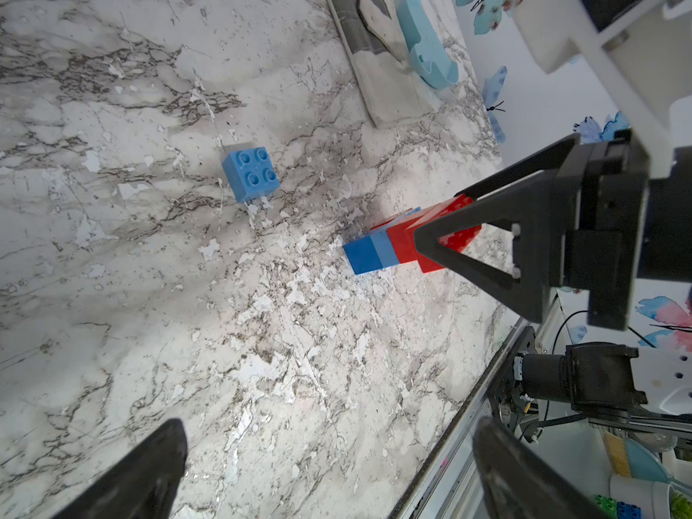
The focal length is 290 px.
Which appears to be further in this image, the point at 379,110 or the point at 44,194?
the point at 379,110

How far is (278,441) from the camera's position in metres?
0.22

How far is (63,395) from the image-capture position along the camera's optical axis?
144 mm

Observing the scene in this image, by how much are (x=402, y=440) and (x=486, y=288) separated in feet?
0.72

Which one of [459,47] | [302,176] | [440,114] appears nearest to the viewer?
[302,176]

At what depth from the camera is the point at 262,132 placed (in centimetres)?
25.8

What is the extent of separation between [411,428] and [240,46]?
1.286ft

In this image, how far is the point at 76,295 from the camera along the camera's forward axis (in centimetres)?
15.4

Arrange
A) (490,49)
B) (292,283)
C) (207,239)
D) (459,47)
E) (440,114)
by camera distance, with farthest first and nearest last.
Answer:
(490,49), (459,47), (440,114), (292,283), (207,239)

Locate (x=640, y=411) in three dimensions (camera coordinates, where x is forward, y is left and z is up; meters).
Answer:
(0.354, -0.332, -0.162)

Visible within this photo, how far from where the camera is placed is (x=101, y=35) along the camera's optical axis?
0.607 ft

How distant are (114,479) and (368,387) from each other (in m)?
0.25

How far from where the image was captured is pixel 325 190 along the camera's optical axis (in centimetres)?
29.5

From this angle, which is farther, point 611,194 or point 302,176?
point 302,176

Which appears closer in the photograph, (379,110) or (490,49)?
(379,110)

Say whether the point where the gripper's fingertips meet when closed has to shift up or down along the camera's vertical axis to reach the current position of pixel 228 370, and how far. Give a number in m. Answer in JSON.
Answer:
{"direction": "down", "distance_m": 0.023}

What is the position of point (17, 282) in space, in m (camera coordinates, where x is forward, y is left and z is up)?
(0.140, 0.173, -0.011)

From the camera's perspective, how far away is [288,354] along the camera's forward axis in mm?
237

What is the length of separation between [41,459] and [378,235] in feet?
0.80

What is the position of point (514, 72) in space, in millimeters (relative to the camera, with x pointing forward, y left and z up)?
(636, -344, 362)

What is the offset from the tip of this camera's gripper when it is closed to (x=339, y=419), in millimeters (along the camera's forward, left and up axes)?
(165, 0, -82)

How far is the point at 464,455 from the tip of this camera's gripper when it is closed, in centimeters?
4.1

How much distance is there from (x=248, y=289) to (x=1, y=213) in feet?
0.46

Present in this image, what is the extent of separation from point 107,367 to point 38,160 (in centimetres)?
11.8

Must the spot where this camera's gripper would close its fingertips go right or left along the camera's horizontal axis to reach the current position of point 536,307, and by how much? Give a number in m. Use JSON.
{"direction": "right", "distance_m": 0.093}

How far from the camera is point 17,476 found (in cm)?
12.9

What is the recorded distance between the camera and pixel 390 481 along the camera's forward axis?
287 mm
